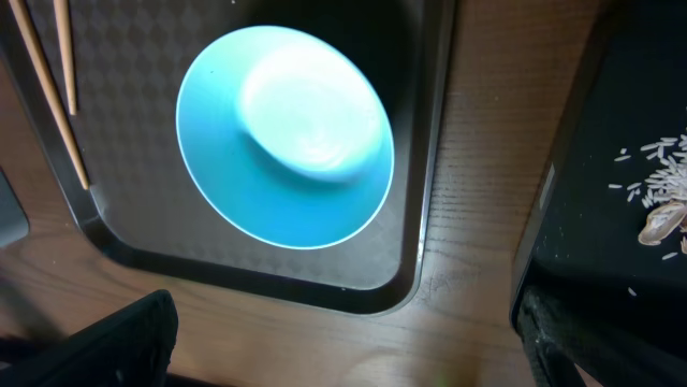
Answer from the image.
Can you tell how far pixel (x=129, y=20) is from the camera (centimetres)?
Roughly 21.7 centimetres from the viewpoint.

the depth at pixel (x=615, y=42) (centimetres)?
It's 15.8 centimetres away.

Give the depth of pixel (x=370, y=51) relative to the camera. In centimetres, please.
About 18.9 centimetres from the camera.

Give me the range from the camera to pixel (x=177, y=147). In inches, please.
Its depth is about 10.0 inches.

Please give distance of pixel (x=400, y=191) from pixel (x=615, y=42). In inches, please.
5.1 inches or so.

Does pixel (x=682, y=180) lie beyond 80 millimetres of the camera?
Yep.

